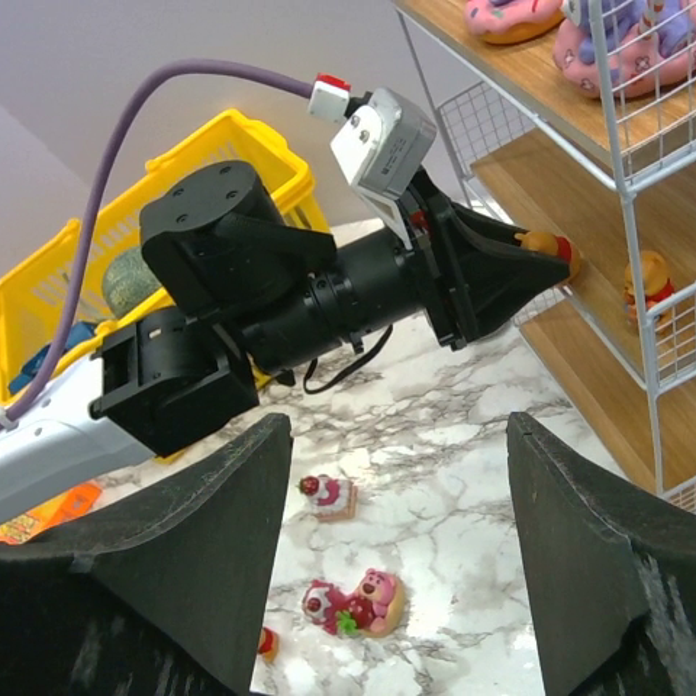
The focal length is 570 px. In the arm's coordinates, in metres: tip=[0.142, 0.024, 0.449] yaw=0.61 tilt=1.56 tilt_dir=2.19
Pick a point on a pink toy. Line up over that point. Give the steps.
Pink toy: pixel (685, 25)
Where the gripper would land: (611, 685)
Gap right in the image ≈ 0.114 m
Gap up in the image ≈ 0.146 m
Image right, in the arm's axes = (cos(yaw), sin(yaw)) = (cos(0.61), sin(0.61)) = (0.820, 0.573)
Image up, in the arm's axes = (-sin(yaw), cos(yaw)) = (-0.573, 0.820)
Move = gap right * image right + gap up * image up = 0.114 * (0.820, 0.573) + 0.146 * (-0.573, 0.820) = (0.010, 0.185) m
Target = tip + move = (0.142, 0.024) + (0.010, 0.185) = (0.152, 0.209) m
Length of the move = sqrt(0.010^2 + 0.185^2) = 0.185 m
Lined up before moving (within 0.02 m)? 0.185 >= 0.02, so no
